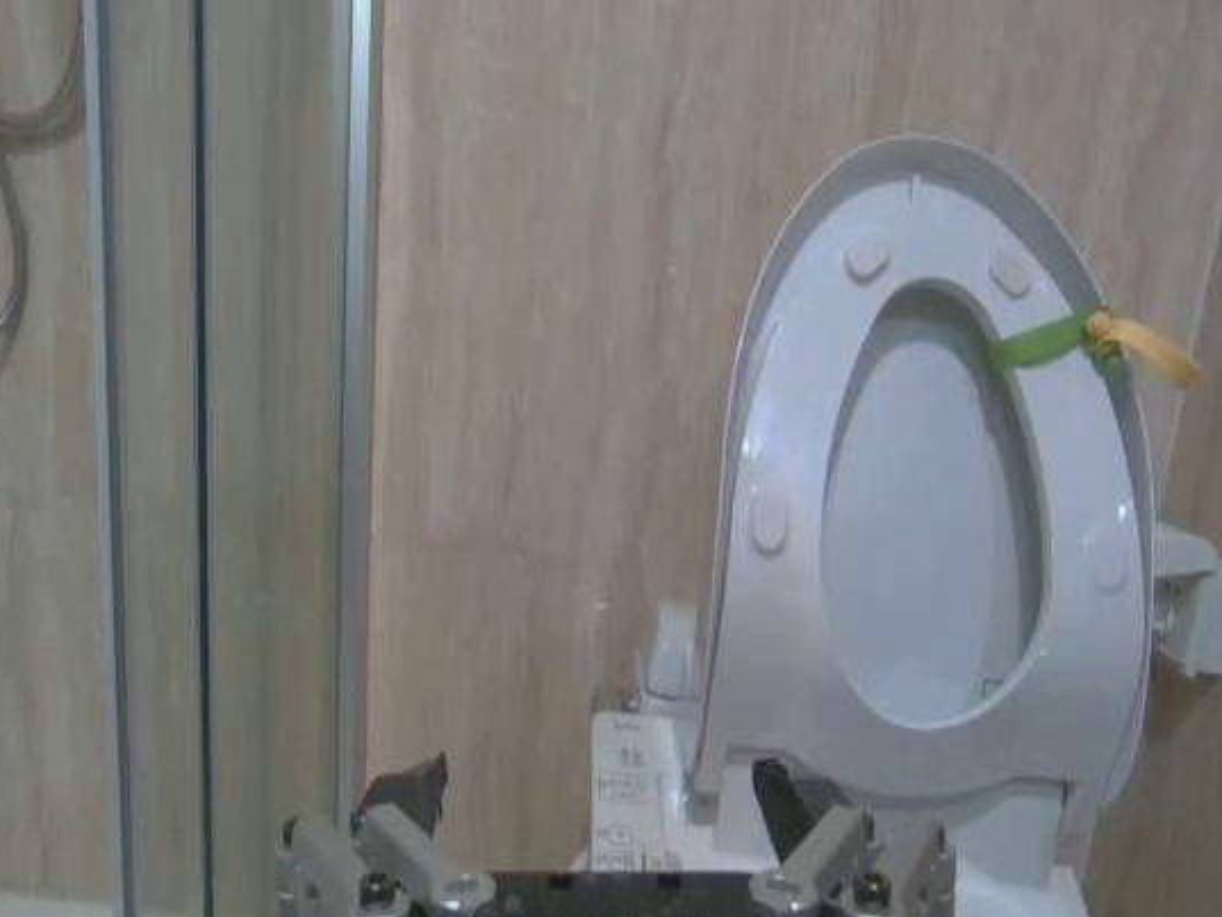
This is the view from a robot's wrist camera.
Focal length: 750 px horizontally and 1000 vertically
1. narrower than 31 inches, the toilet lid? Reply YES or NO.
YES
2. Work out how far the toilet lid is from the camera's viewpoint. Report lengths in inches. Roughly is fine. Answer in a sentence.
I'd estimate 29 inches.
